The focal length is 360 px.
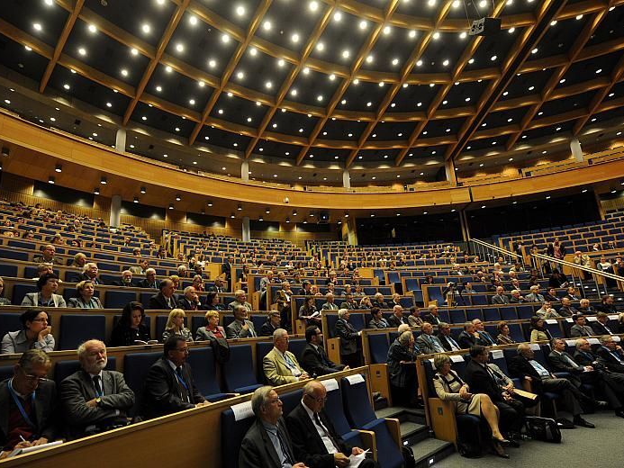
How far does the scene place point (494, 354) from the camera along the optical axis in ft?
13.0

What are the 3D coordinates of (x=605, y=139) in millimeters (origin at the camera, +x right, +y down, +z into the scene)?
(12526, -4025, 16093)

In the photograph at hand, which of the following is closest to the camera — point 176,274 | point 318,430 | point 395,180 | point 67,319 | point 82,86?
point 318,430

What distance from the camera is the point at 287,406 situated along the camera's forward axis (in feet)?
6.86

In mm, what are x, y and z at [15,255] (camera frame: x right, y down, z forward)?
(-3842, 274, 4558)

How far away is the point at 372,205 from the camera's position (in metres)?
15.6

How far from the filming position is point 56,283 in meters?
2.82

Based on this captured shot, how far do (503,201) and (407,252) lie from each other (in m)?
4.94

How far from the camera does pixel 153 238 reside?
44.7 ft

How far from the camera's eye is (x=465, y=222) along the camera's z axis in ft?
53.7

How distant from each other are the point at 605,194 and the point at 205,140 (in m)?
16.1

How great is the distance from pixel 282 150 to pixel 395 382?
13398 millimetres

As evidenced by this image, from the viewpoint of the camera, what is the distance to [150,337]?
3.13 m

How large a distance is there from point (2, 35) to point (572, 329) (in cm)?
1381

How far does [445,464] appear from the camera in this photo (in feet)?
9.05

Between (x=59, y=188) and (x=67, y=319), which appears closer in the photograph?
(x=67, y=319)

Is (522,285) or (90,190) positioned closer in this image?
(522,285)

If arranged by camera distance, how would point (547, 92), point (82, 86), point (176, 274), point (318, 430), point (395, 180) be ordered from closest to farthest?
point (318, 430), point (176, 274), point (82, 86), point (547, 92), point (395, 180)

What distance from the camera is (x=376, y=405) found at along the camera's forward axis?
139 inches

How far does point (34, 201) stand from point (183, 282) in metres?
8.74

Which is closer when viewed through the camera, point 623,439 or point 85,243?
point 623,439

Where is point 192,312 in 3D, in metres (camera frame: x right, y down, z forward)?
(-1.22, 0.80, 3.65)

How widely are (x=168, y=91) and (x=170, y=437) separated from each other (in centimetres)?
1264
